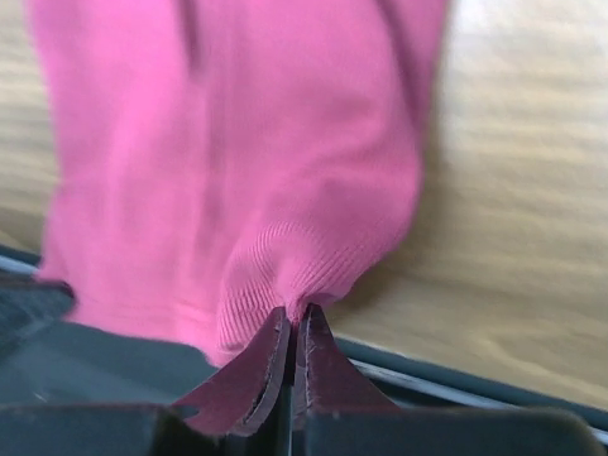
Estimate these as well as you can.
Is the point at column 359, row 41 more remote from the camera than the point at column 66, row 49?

No.

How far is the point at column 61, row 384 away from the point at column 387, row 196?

Roughly 239mm.

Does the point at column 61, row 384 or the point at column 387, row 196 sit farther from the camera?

The point at column 61, row 384.

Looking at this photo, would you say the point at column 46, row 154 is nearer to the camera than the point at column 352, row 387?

No.

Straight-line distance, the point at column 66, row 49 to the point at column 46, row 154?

Roughly 57mm.

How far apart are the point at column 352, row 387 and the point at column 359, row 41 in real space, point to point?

Roughly 113mm.

